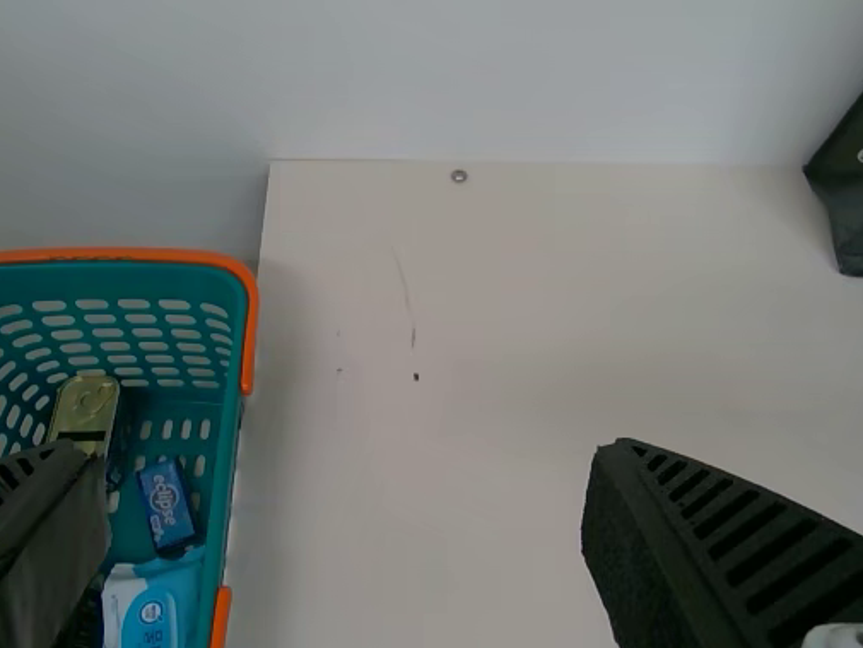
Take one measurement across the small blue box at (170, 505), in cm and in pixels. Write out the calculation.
Actual size ≈ 3.6 cm
Endpoints: (147, 512), (188, 501)
Size in the image = sqrt((188 - 147)^2 + (512 - 501)^2) = 42 px
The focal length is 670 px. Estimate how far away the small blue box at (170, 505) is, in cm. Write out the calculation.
Distance from the camera = focal length * actual size / size in the image = 670 * 3.6 / 42 = 57.4 cm
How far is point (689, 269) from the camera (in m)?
0.549
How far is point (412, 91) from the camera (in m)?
0.532
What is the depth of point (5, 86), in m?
0.521
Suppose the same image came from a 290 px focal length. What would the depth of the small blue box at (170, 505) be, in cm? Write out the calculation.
Distance from the camera = focal length * actual size / size in the image = 290 * 3.6 / 42 = 24.9 cm
